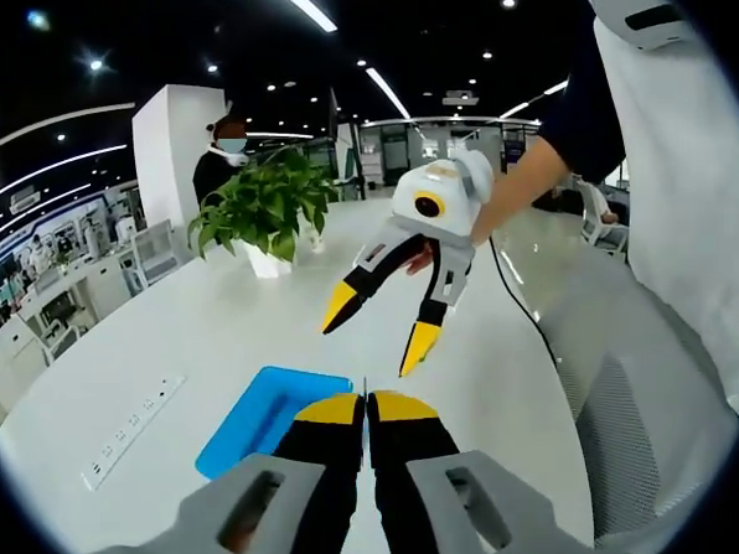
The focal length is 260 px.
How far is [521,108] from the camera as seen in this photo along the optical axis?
14.035 ft

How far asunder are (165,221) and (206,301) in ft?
6.650

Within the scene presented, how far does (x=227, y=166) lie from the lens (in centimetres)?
130.1

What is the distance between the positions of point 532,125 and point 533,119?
0.779 feet

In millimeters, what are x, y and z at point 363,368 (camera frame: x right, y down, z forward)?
(-8, 131, 359)

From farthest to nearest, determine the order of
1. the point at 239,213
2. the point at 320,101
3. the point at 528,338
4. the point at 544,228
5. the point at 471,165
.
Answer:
the point at 320,101
the point at 544,228
the point at 239,213
the point at 528,338
the point at 471,165

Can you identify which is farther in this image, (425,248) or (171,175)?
(171,175)

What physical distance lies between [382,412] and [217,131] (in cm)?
180.9

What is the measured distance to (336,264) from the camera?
73.0 centimetres

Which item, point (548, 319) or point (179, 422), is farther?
point (548, 319)

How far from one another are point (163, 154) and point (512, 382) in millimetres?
3608

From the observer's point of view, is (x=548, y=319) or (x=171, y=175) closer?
(x=548, y=319)

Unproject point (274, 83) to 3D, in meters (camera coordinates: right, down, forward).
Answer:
(-1.496, -3.091, 3.144)

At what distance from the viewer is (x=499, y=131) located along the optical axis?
15.724ft

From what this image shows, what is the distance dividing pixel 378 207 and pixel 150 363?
1300 mm

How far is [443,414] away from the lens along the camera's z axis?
0.885 ft

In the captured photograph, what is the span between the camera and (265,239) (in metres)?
0.567

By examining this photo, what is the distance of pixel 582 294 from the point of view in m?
0.309

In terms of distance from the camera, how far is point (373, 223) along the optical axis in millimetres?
1107

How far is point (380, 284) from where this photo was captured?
247 millimetres

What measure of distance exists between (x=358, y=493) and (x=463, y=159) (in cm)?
32.5

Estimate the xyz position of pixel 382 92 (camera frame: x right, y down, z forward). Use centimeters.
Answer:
(27.5, -361.0, 420.5)

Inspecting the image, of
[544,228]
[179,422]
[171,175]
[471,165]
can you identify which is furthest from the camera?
[544,228]
